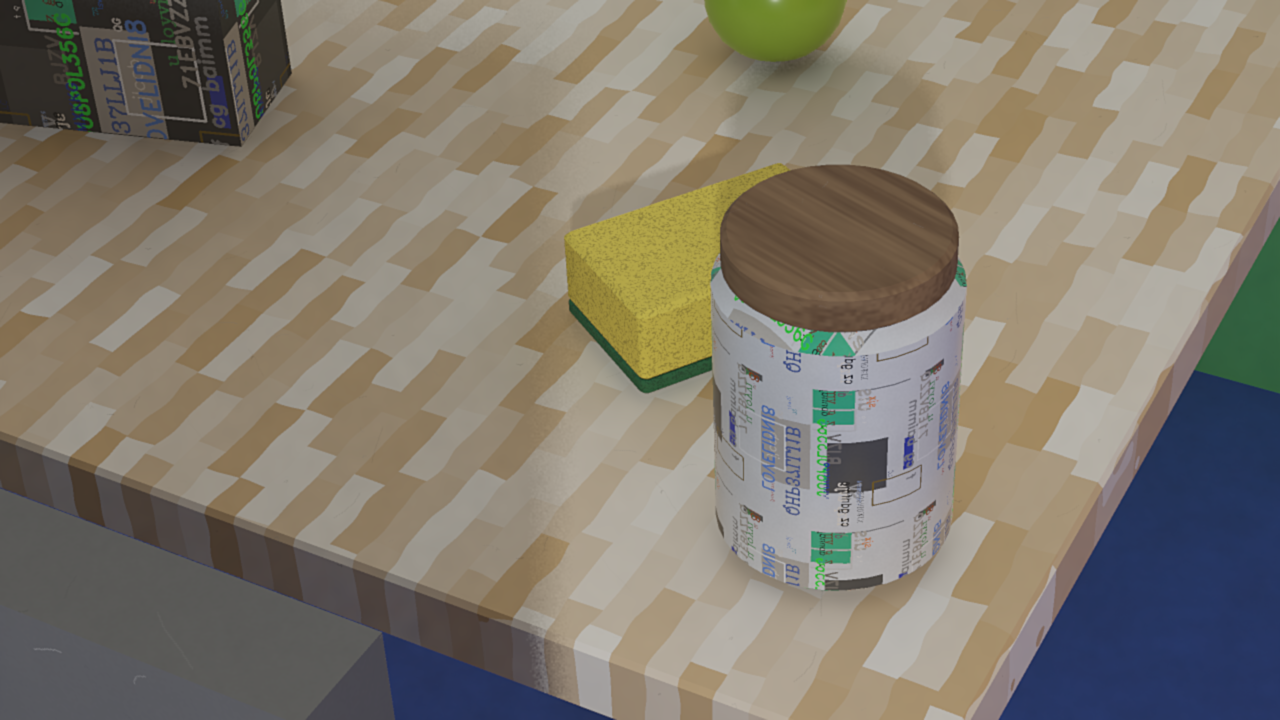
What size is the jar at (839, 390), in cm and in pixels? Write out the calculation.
True span ≈ 13.8 cm
Edges: (839, 164), (839, 590)
Apparent span = 590 − 164 = 426 px
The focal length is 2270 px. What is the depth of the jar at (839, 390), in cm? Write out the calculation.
Distance = focal length × true span ÷ apparent span = 2270 × 13.8 ÷ 426 = 73.5 cm
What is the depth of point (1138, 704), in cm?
182.6
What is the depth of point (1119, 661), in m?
1.86
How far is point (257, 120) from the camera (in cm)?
99.1
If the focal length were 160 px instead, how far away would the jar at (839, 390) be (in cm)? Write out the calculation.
Distance = focal length × true span ÷ apparent span = 160 × 13.8 ÷ 426 = 5.2 cm
